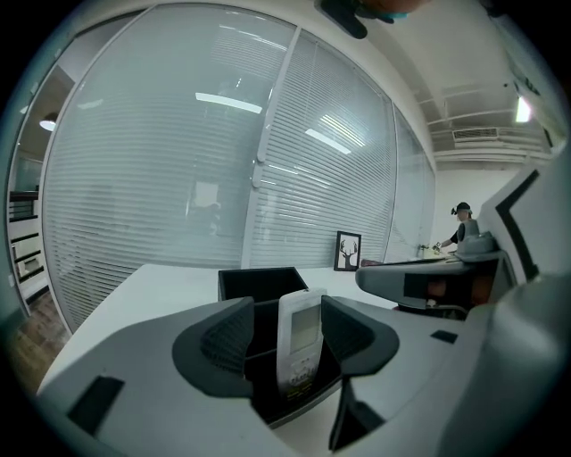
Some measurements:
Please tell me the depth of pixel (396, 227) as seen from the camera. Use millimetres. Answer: 1017 millimetres
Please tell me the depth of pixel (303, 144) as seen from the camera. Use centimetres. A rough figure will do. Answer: 55 centimetres
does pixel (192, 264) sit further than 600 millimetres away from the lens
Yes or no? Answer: no
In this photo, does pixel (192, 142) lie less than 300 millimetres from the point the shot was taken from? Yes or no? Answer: no
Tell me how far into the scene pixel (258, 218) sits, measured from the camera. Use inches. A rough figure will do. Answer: 20 inches
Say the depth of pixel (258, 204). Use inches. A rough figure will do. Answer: 20 inches
